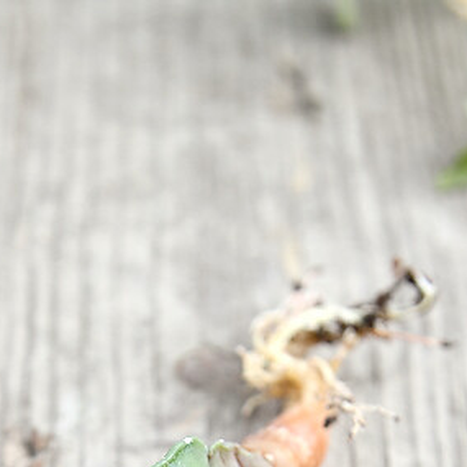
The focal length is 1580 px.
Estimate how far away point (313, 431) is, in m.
0.148
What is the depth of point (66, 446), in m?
0.155
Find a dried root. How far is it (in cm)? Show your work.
Location: (335, 330)
Opposite edges: (249, 384), (435, 287)
Size in pixels = sqrt((435 - 249)**2 + (384 - 287)**2) = 210 px
Actual size ~ 2.1 cm
Depth = focal length * actual size / size in pixels = 1580 * 2.1 / 210 = 15.8 cm
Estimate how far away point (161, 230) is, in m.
0.178
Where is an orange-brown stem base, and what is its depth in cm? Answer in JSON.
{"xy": [294, 446], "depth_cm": 14.5}
